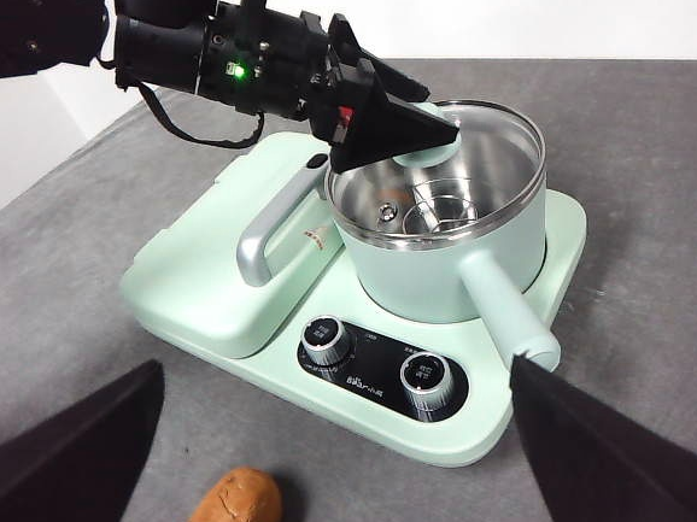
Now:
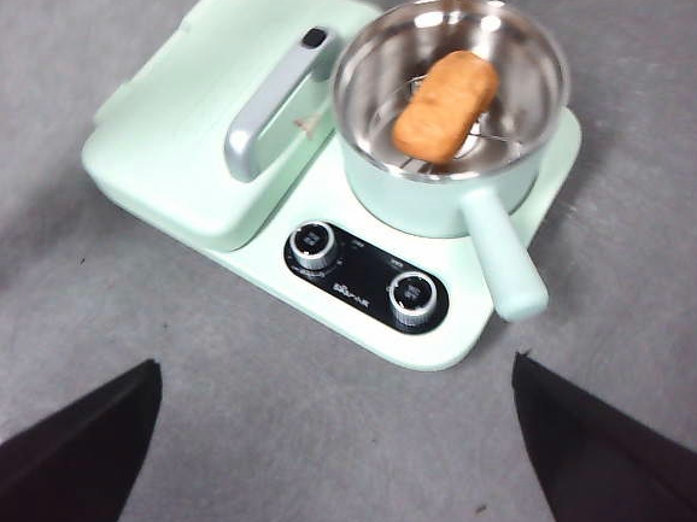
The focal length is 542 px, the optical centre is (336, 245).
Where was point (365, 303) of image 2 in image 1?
[380, 393]
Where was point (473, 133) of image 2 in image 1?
[469, 218]
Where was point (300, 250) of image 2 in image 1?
[311, 344]
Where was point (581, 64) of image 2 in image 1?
[585, 170]
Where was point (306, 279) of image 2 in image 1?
[320, 376]
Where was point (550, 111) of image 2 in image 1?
[532, 175]
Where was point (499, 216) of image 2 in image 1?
[496, 274]
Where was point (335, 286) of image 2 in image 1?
[349, 379]
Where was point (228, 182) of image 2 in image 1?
[242, 289]
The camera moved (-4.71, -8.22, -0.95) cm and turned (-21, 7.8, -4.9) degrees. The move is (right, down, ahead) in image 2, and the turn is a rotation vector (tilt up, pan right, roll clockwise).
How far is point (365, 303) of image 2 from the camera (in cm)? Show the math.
Same point in image 1: (380, 393)
Lens distortion: small
Without the rotation = (380, 393) rotated by (21, -7.8, 4.9) degrees = (301, 191)
Disparity in y = 191 - 303 = -112 px
Pixels from centre = 191 - 245 = -54 px
Depth = (focal length · move down - pixels from centre · move ahead) / disparity = (542 · (-8.22) - (-54) · (-0.95)) / (-112) = (-4455.24 - 51.3) / (-112) = -4506.54 / (-112) = 40.2 cm
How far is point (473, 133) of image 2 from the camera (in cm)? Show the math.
Same point in image 1: (469, 218)
Lens distortion: small
Without the rotation = (469, 218) rotated by (21, -7.8, 4.9) degrees = (411, 18)
Disparity in y = 18 - 133 = -115 px
Pixels from centre = 18 - 245 = -227 px
Depth = (focal length · move down - pixels from centre · move ahead) / disparity = (542 · (-8.22) - (-227) · (-0.95)) / (-115) = (-4455.24 - 215.65) / (-115) = -4670.89 / (-115) = 40.6 cm
